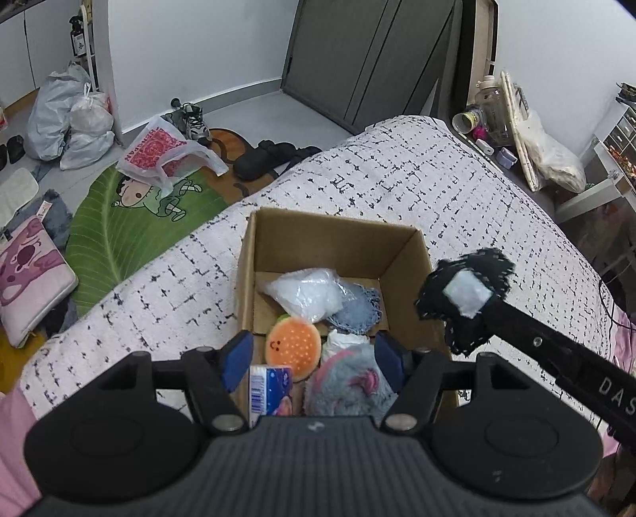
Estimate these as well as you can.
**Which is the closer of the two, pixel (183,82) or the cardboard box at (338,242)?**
Going with the cardboard box at (338,242).

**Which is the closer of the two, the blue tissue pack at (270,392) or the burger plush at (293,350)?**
Going with the blue tissue pack.

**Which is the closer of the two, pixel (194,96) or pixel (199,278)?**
Going with pixel (199,278).

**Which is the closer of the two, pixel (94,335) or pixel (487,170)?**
Going with pixel (94,335).

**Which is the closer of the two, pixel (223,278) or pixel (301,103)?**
Going with pixel (223,278).

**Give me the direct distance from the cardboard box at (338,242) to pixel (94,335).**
Approximately 10.0 inches.

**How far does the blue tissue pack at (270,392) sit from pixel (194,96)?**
I'd say 51.8 inches.

